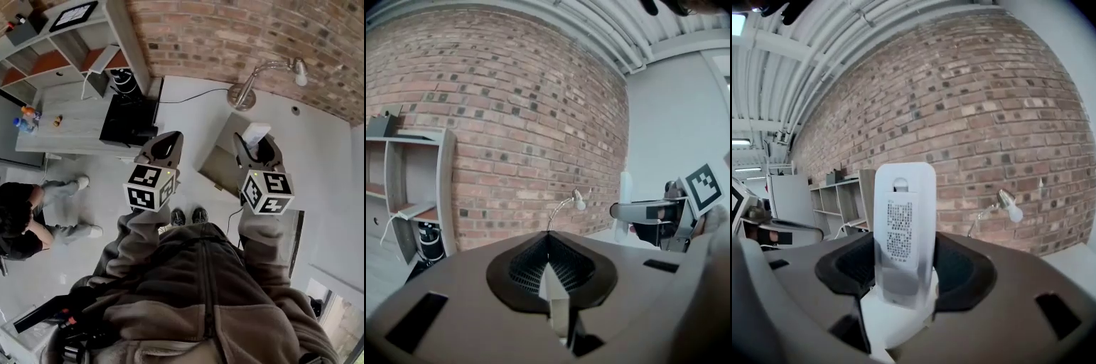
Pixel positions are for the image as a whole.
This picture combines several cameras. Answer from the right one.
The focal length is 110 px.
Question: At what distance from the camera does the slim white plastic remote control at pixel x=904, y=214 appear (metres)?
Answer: around 0.074 m

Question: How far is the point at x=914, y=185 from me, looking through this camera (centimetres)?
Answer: around 7.6 cm

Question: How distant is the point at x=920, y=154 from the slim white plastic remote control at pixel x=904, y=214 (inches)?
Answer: around 18.7 in

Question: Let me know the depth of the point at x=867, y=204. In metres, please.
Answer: around 0.538 m

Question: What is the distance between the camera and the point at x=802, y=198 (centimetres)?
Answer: around 96.1 cm

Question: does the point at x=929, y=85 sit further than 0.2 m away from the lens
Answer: yes

